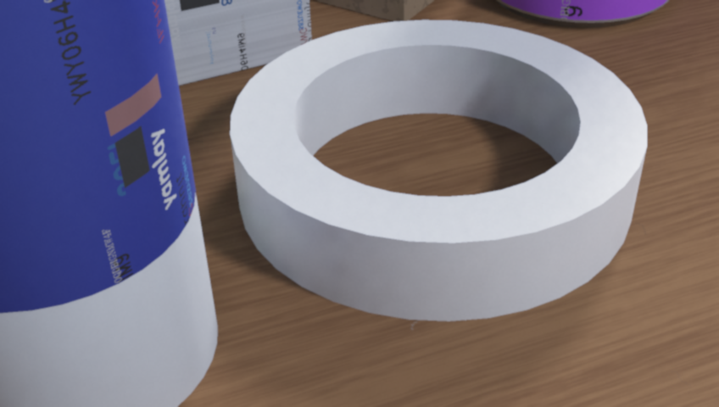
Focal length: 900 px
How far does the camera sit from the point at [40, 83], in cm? 13.6 centimetres
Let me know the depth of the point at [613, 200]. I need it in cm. 21.1 centimetres
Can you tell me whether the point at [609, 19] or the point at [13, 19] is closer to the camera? the point at [13, 19]
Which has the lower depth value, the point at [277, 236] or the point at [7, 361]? the point at [7, 361]
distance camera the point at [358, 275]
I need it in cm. 20.8 centimetres
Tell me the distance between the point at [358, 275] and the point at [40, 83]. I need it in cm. 9.3 centimetres
